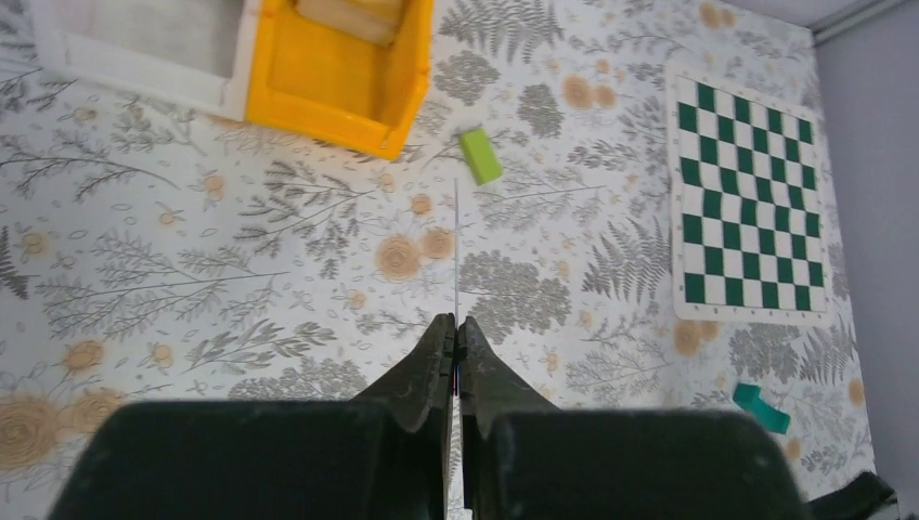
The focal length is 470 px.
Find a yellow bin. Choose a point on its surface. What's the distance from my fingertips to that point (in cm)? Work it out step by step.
Where the fingertips would meet: pixel (454, 323), depth ≈ 14.9 cm
Yellow bin: pixel (336, 87), depth ≈ 40.4 cm
Forward = object depth − fingertip depth = 40.4 − 14.9 = 25.5 cm
Right of the fingertips ≈ -10.7 cm
Down from the fingertips ≈ -17.4 cm
Total distance = √(forward² + right² + down²) = √(25.5² + (-10.7)² + (-17.4)²) = 32.7 cm
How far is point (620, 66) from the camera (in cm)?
55.9
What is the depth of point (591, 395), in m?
0.485
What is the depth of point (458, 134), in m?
0.455
